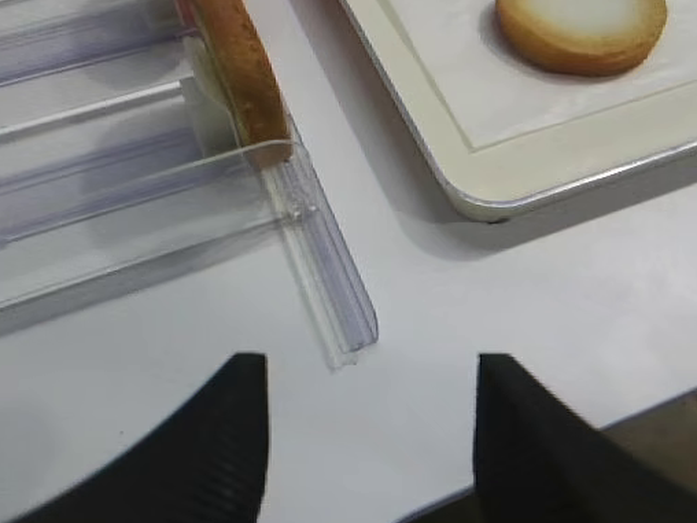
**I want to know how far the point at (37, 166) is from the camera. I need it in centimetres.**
The depth is 35.4 cm.

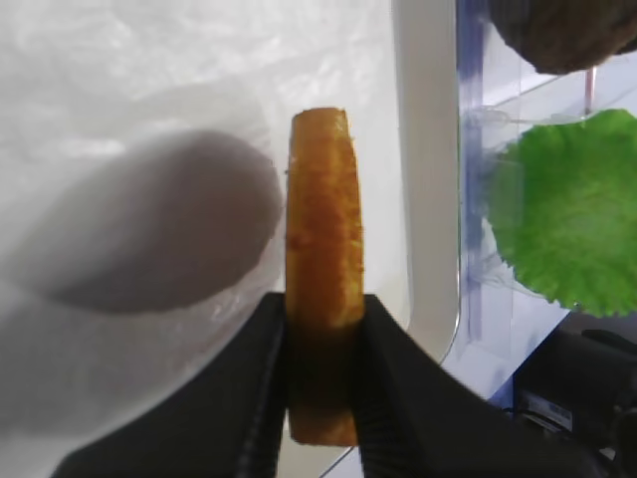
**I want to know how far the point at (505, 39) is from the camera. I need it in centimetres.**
The depth is 25.2 cm.

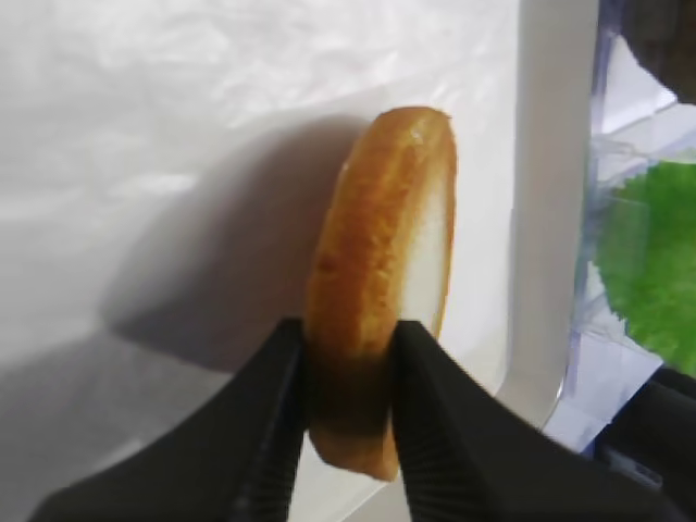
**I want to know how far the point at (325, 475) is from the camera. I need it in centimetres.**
The depth is 19.8 cm.

